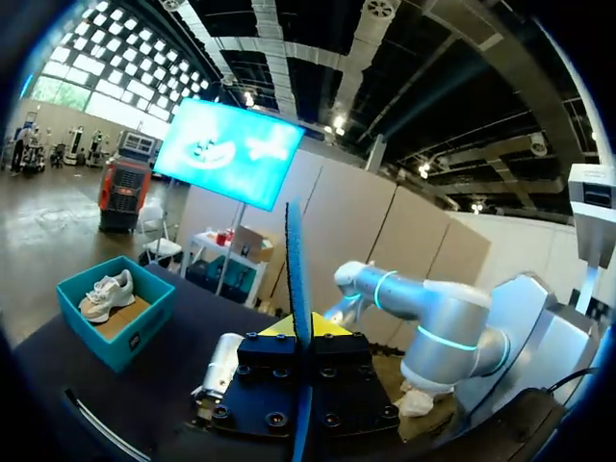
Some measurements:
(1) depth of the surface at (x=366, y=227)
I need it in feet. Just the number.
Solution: 7
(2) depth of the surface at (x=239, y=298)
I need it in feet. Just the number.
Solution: 6
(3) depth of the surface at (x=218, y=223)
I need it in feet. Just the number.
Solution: 8
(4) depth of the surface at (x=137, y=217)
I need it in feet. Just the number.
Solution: 8
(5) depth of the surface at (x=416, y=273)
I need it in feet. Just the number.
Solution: 7
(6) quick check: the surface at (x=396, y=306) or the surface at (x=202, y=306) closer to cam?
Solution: surface at (x=396, y=306)
